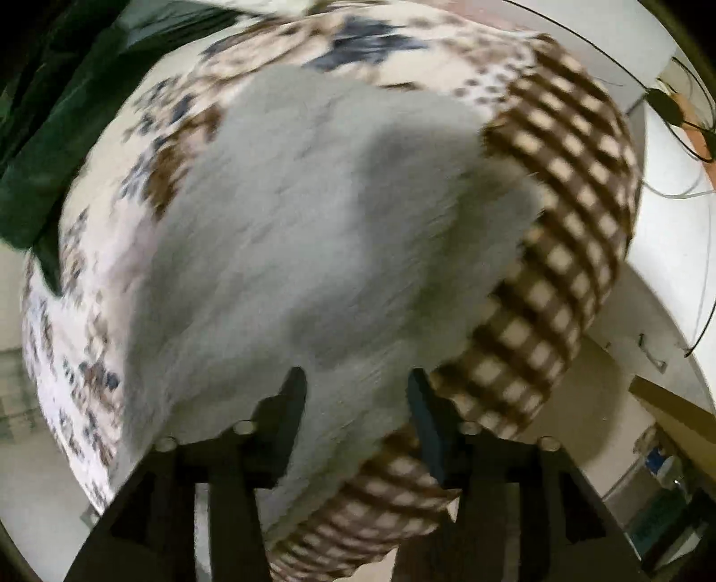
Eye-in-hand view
### Please tell me the depth of the spot at (491, 474) as seen from the camera. (in inches)
about 2.2 in

### In this picture, how far from the camera is the spot at (445, 408)? (in inches)
about 3.5 in

### Identify whichever of the spot at (434, 435) and the spot at (190, 461) lies farther from the camera.
the spot at (434, 435)

### Looking at this photo, what's the depth of the spot at (238, 452)? (in inches)
about 2.6 in

### Depth reading at the spot at (221, 444)? (in inches)
about 2.7 in

### How far off is the spot at (436, 443) from whoever took this picture? (in inches)
about 3.0 in

### What's the spatial distance between the spot at (238, 452) and the spot at (445, 408)? (in inches)
about 2.8 in

